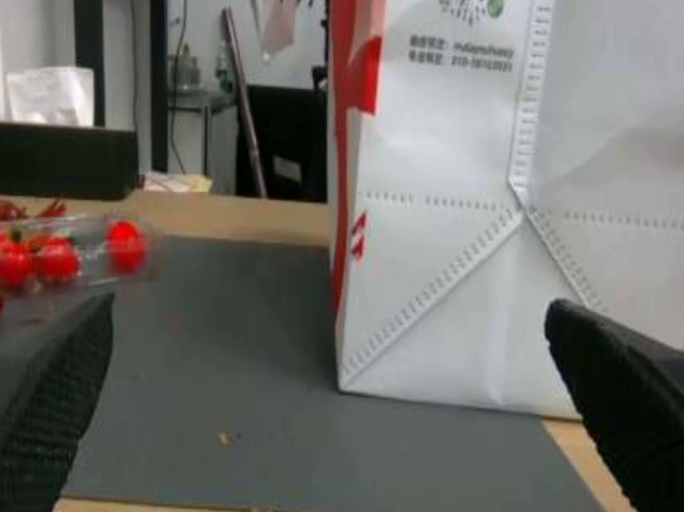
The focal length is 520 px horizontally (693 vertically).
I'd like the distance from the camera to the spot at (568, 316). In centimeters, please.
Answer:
It's roughly 11.7 cm from the lens.
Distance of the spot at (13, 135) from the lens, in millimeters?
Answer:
About 680 mm.
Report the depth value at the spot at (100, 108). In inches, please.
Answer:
Roughly 35.6 in from the viewpoint.
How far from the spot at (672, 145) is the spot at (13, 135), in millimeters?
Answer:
Looks like 747 mm.
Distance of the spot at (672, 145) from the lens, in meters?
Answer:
0.296 m or so.
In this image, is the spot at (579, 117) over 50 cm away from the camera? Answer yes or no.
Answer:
No
